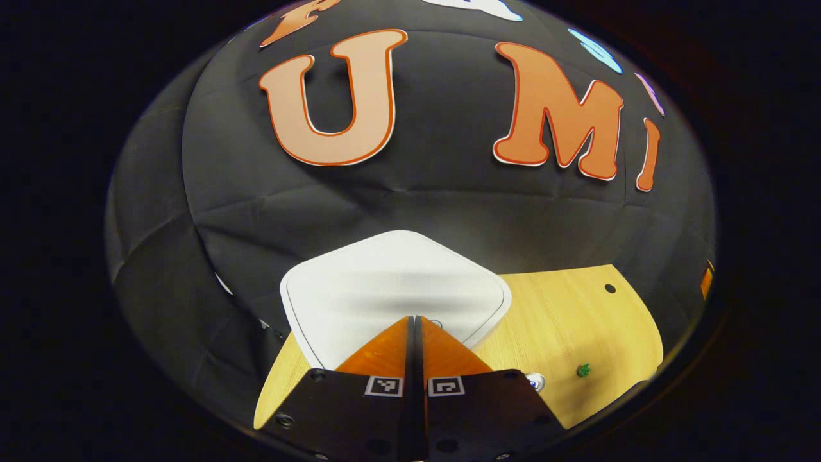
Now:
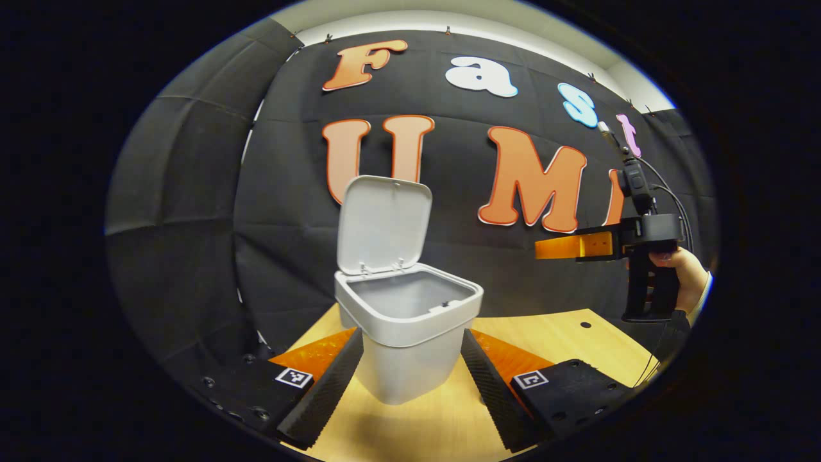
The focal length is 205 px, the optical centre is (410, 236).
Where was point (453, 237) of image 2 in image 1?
[457, 184]
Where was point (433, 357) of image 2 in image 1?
hidden
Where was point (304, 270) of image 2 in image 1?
[280, 247]
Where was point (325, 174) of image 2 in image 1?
[271, 128]
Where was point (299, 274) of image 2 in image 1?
[278, 252]
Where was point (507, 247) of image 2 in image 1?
[532, 194]
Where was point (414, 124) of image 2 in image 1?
[375, 40]
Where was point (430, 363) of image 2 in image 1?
hidden
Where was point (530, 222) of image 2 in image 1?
[563, 163]
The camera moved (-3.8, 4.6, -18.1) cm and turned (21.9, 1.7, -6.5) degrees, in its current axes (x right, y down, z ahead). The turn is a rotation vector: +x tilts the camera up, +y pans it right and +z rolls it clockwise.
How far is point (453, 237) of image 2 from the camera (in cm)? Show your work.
Same point in image 1: (457, 184)
Lens distortion: too large to triangulate
Depth ≈ 60.7 cm
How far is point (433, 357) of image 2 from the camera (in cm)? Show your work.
Same point in image 1: hidden, so can't triangulate
Depth ≈ 29.5 cm
